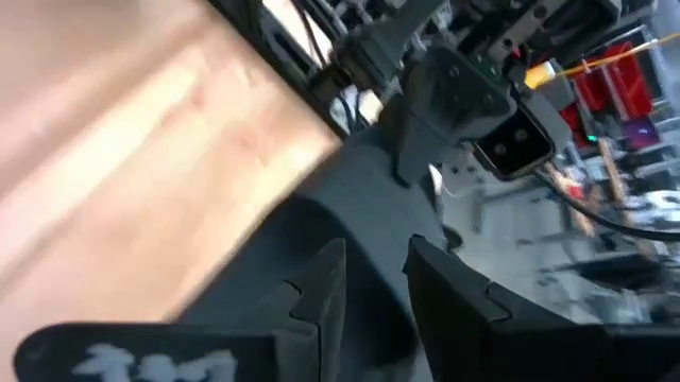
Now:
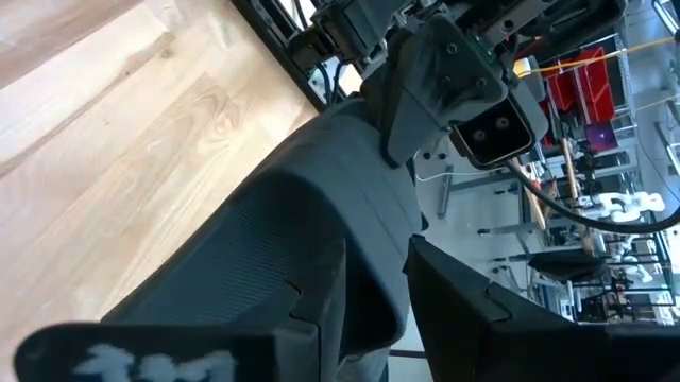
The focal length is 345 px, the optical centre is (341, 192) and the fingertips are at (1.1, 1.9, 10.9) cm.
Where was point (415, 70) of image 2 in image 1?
[421, 96]
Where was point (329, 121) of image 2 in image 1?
[347, 150]
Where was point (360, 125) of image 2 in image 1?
[373, 151]
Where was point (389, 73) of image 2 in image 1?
[400, 100]
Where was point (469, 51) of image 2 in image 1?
[471, 72]
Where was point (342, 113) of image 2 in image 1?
[359, 141]
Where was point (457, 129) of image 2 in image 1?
[477, 145]
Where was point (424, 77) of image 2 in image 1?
[431, 101]
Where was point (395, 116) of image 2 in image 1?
[404, 140]
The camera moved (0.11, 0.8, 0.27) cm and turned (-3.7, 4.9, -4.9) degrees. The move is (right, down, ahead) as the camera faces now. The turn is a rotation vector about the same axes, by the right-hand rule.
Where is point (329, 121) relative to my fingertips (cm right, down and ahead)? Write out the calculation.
Match in image 1: (347, 150)
Lens distortion: small
Corrected for the turn = (347, 150) rotated by (3.7, -4.9, 4.9) degrees = (322, 127)
Parallax in x = 322 - 329 = -7 px, too small to triangulate
Depth by eye ≈ 16.3 cm
Right of the camera = (x - centre x) * depth / focal length = (329 - 341) * 16.3 / 345 = -0.6 cm
Down from the camera = (y - centre y) * depth / focal length = (121 - 192) * 16.3 / 345 = -3.4 cm
Offset = (right, down, depth) - fingertips = (-0.6, -3.4, 16.3) - (1.1, 1.9, 10.9) = (-1.7, -5.3, 5.4) cm
Between the fingers? no
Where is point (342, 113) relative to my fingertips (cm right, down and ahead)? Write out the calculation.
Match in image 1: (359, 141)
Lens distortion: small
Corrected for the turn = (359, 141) rotated by (3.7, -4.9, 4.9) degrees = (335, 119)
Parallax in x = 335 - 342 = -7 px, too small to triangulate
Depth by eye ≈ 17.7 cm
Right of the camera = (x - centre x) * depth / focal length = (342 - 341) * 17.7 / 345 = 0.1 cm
Down from the camera = (y - centre y) * depth / focal length = (113 - 192) * 17.7 / 345 = -4.1 cm
Offset = (right, down, depth) - fingertips = (0.1, -4.1, 17.7) - (1.1, 1.9, 10.9) = (-1.0, -6.0, 6.8) cm
Between the fingers? no
